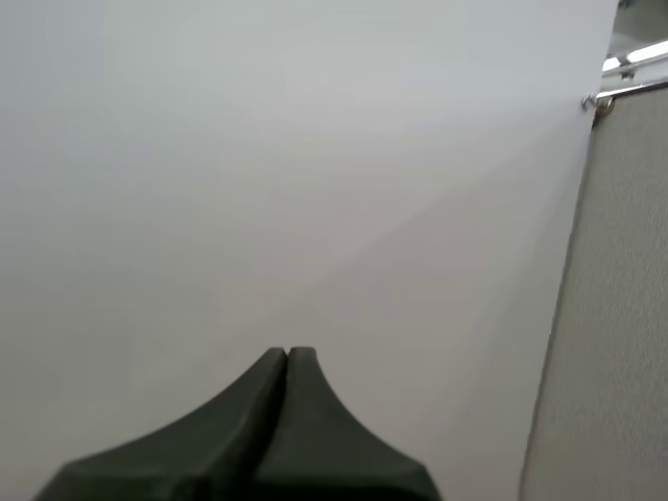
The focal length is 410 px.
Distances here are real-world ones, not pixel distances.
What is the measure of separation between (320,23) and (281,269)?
9.68 inches

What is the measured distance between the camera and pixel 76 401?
40.4 centimetres

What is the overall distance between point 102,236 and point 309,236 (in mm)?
198

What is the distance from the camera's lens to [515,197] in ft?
1.539

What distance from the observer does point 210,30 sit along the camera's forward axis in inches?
14.51

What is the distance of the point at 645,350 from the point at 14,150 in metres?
0.630

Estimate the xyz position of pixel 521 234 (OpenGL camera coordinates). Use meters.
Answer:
(0.220, 0.024, -0.481)

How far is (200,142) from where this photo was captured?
1.259 feet

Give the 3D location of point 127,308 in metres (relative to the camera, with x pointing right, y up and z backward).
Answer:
(-0.206, -0.053, -0.397)

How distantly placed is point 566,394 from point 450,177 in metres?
0.306

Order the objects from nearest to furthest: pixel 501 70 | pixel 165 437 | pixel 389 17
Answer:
pixel 165 437
pixel 389 17
pixel 501 70

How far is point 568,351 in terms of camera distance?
0.498m

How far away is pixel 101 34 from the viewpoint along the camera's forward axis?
351mm

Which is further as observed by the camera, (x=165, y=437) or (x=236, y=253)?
(x=236, y=253)

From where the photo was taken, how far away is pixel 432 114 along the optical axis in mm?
428

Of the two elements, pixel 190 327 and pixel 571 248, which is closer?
pixel 190 327

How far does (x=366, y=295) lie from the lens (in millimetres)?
451

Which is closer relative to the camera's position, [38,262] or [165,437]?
[165,437]

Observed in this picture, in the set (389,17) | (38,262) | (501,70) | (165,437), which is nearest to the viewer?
(165,437)

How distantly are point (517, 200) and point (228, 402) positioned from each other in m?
0.465

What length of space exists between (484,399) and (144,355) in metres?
0.406

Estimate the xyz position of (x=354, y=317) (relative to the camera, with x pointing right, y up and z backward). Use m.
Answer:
(0.020, -0.071, -0.453)

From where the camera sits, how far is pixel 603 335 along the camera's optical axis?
45.3 centimetres
